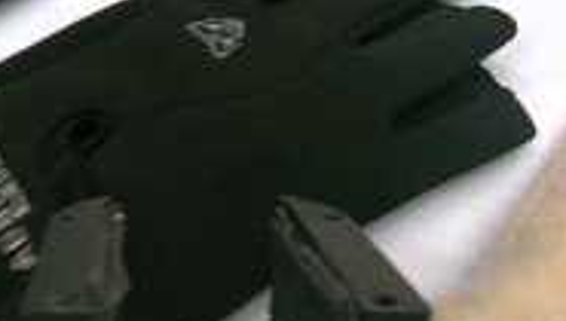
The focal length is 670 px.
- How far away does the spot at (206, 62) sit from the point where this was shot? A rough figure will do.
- roughly 176 mm
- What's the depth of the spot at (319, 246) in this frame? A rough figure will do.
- roughly 88 mm
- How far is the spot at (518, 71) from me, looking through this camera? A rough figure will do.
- roughly 210 mm
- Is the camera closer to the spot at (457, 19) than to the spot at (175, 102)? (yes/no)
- no
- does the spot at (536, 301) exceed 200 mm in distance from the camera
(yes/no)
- no
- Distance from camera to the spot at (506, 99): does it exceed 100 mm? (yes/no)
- yes
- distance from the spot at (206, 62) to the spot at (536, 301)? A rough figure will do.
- roughly 94 mm
